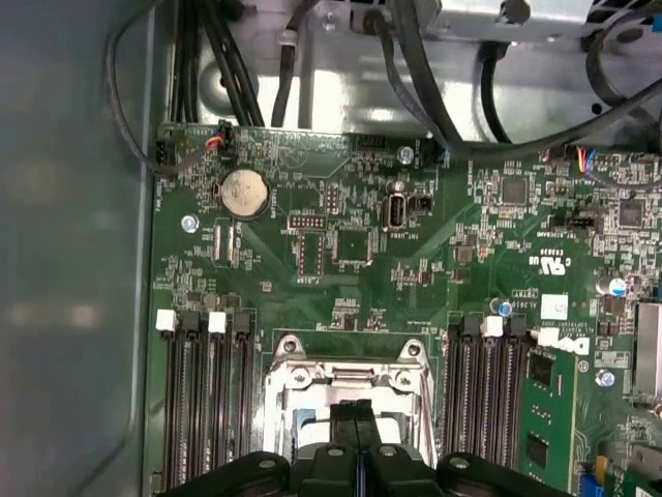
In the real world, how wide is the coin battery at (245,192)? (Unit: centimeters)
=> 2.0 centimeters
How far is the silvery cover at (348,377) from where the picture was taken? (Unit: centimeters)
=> 17.9 centimeters
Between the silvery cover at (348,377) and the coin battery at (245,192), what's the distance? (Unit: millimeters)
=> 92 millimeters
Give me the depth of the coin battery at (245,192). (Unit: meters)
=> 0.176 meters
